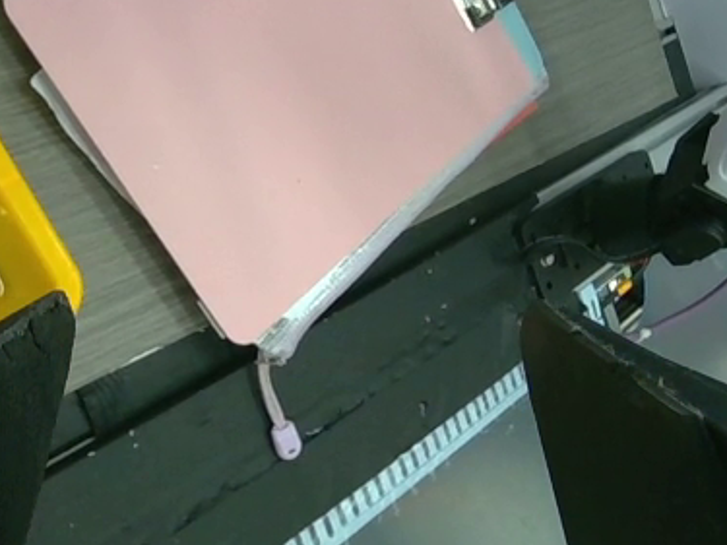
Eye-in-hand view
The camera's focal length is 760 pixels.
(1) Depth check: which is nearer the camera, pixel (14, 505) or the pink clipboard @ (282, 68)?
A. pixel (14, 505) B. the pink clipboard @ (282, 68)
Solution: A. pixel (14, 505)
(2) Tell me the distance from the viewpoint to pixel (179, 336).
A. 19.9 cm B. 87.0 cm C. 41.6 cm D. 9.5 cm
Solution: C. 41.6 cm
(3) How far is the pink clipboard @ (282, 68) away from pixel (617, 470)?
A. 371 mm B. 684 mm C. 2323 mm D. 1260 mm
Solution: A. 371 mm
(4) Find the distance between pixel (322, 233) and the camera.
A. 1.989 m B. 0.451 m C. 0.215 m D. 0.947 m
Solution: B. 0.451 m
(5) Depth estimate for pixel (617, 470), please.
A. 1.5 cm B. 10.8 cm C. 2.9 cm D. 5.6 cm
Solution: B. 10.8 cm
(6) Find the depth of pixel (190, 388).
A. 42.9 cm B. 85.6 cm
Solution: A. 42.9 cm
